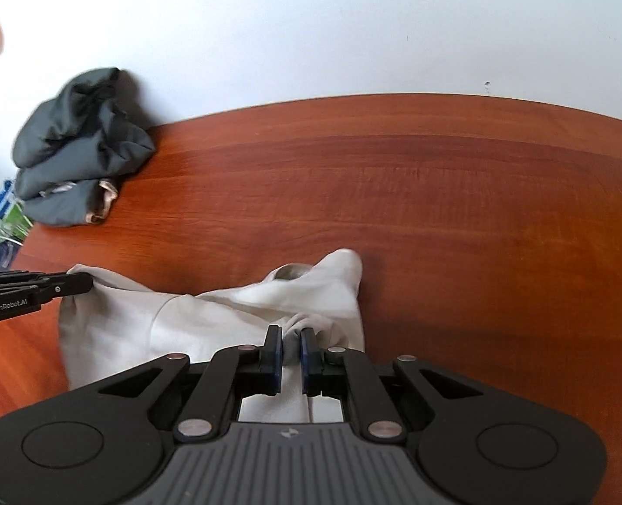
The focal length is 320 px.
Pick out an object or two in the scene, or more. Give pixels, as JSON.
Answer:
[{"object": "cream fabric garment", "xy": [213, 318]}]

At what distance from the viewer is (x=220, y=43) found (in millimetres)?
406

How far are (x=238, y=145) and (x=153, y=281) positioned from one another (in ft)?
0.778

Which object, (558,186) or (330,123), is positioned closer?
(558,186)

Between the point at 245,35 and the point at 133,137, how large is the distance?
0.273 metres

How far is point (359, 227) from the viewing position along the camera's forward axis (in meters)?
0.330

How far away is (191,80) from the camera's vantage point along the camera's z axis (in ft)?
1.577

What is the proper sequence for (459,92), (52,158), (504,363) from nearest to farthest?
(504,363), (459,92), (52,158)

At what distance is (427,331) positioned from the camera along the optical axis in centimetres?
25.7

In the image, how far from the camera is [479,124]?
0.363 metres

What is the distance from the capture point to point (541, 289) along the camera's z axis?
242 millimetres

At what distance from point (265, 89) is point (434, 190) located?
0.321 m

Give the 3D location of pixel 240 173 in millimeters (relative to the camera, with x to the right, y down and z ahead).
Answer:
(-96, -109, 429)

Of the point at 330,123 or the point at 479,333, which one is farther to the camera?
the point at 330,123

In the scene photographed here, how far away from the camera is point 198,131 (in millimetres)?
530

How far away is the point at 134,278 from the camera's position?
38.2cm

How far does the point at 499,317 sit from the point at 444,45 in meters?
0.338

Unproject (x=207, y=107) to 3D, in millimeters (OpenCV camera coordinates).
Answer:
(-187, -268, 533)
